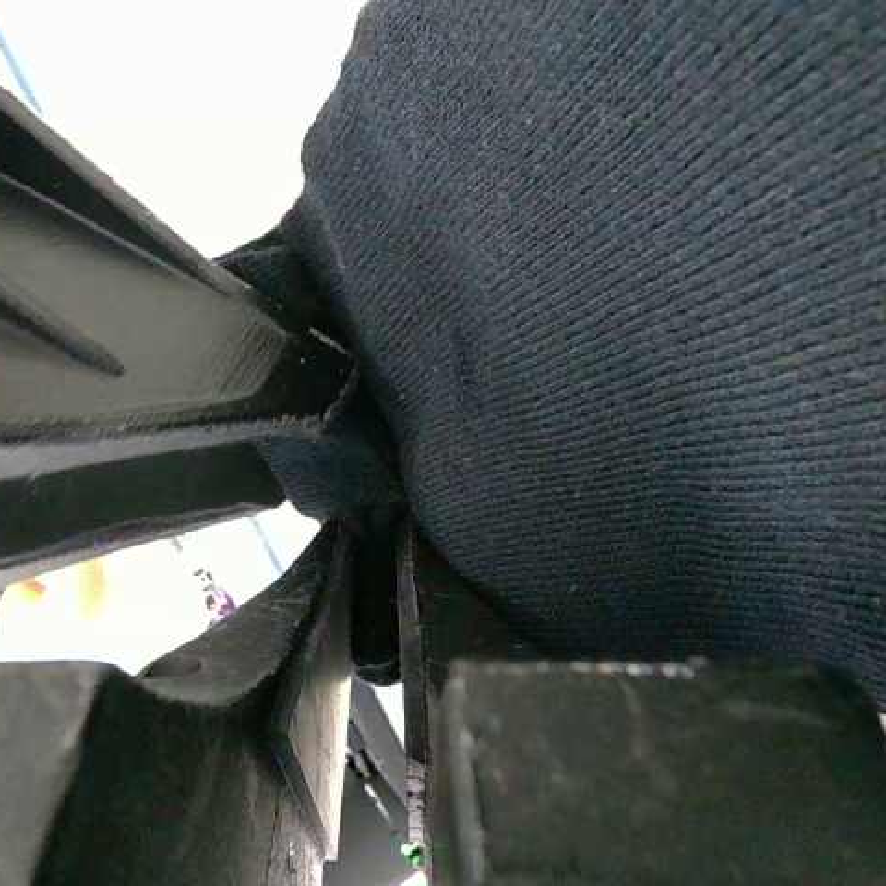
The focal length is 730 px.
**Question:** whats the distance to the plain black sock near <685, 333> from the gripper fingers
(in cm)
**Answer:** 9.3 cm

